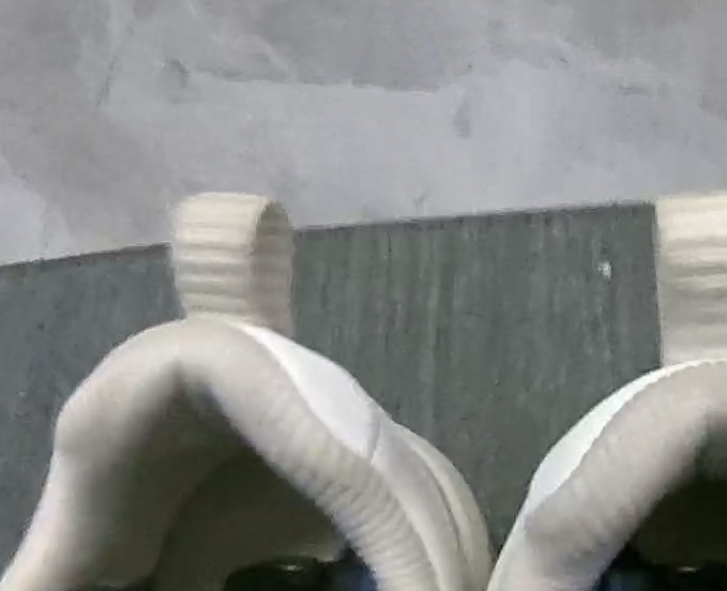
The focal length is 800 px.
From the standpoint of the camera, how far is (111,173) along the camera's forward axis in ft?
1.341

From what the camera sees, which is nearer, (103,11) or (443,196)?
(443,196)

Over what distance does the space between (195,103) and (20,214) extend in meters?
0.113

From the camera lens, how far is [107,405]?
0.096 metres

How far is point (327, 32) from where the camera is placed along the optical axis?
452 millimetres

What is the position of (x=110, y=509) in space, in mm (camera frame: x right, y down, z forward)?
(-34, 27, 100)

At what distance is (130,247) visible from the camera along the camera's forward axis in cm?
36.2

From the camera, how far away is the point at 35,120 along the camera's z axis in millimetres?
475

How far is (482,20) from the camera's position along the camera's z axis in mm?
422

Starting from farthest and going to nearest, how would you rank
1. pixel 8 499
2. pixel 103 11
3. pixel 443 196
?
pixel 103 11
pixel 443 196
pixel 8 499

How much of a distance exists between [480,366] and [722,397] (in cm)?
18.2

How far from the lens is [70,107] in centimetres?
47.2

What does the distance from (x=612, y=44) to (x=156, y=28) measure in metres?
0.304

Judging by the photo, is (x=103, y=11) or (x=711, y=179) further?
(x=103, y=11)

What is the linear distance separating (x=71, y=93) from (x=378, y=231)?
0.909 ft

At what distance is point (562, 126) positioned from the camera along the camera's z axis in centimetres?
34.7

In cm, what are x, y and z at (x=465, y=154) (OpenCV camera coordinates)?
(4.4, -6.3, 34.9)

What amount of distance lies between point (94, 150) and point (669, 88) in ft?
1.000

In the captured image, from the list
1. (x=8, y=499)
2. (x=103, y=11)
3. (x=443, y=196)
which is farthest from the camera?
(x=103, y=11)

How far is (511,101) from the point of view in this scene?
0.368 m

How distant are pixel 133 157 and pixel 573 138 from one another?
226mm

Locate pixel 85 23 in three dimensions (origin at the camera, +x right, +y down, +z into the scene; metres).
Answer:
(-0.215, -0.207, 0.559)
